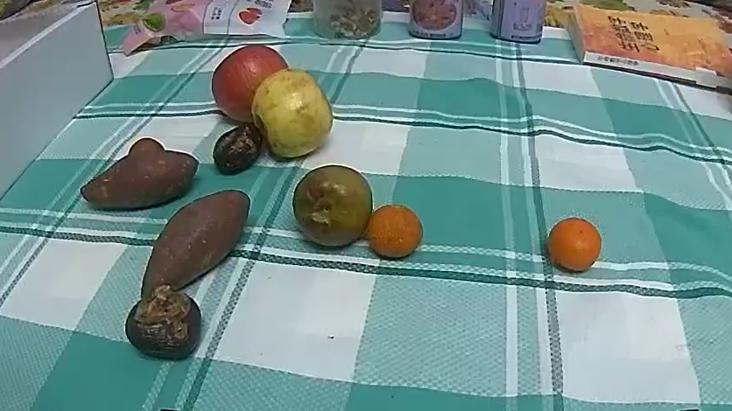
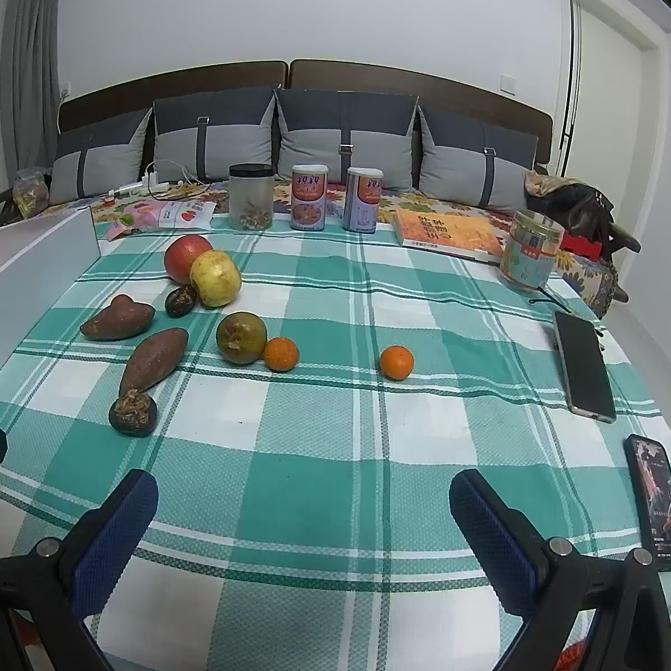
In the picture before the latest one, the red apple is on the left.
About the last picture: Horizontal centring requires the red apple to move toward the right.
